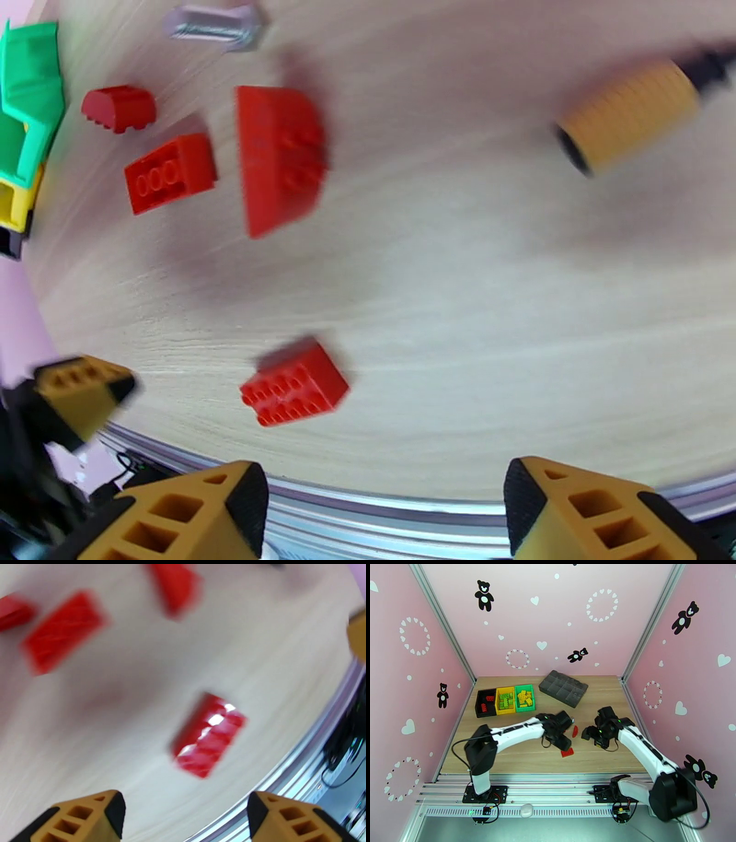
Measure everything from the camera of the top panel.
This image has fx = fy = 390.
Question: Tell me the distance from the viewpoint to the flat brick at pixel 293,383. Answer in mm.
Answer: 194

Question: Say how far the surface at 477,426 is from the flat brick at pixel 293,383. Answer in mm.
Answer: 96

Question: Which is more close to camera, the surface at 103,535 or the surface at 637,231?
Answer: surface at 103,535

Question: How much farther into the scene does the surface at 374,59 lie than the surface at 558,92 (mm)?
Answer: 21

Question: How far off is the surface at 374,59 from the surface at 103,535 (mm)?
Answer: 171

Question: Report the depth value at the surface at 477,426. Answer in mm.
Answer: 183

Question: If you stretched a string from the surface at 558,205 straight to the surface at 637,231, how long would it be (mm)?
Answer: 34

Question: How far from the camera would you say the surface at 296,250 is (mm)?
Answer: 185

